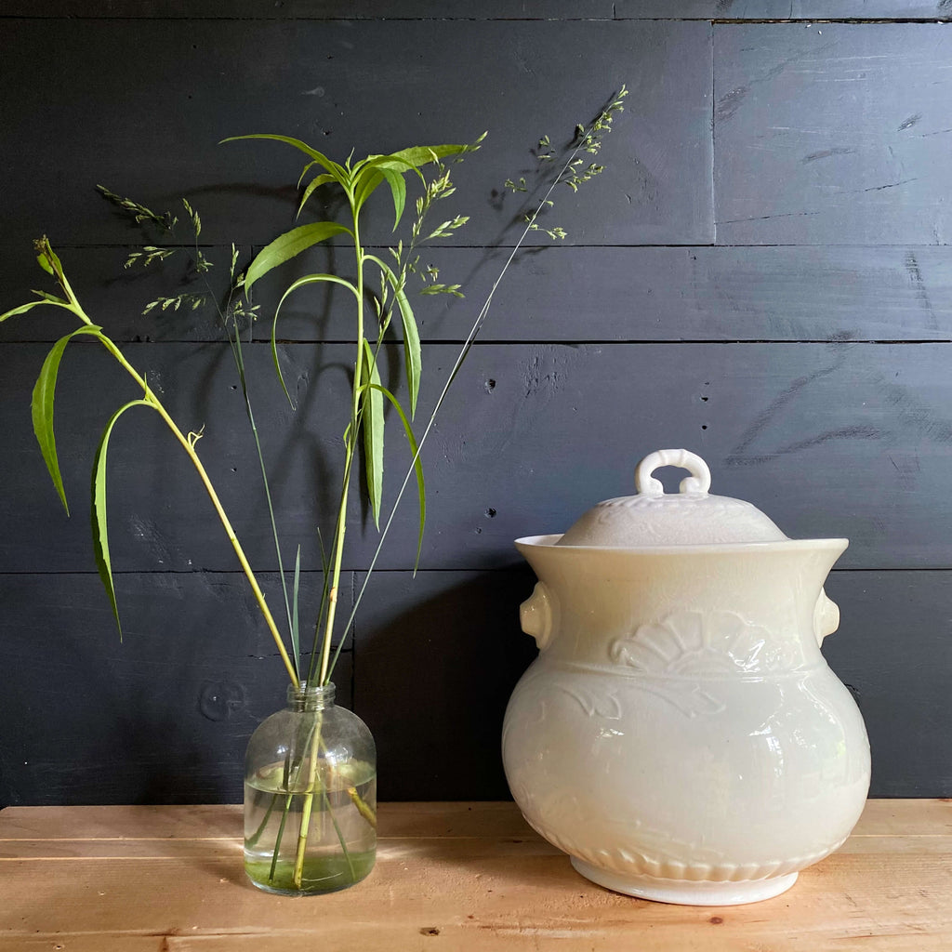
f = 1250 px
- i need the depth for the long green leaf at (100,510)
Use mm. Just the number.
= 817
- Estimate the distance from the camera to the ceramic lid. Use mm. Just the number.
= 844
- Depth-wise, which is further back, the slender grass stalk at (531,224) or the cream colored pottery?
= slender grass stalk
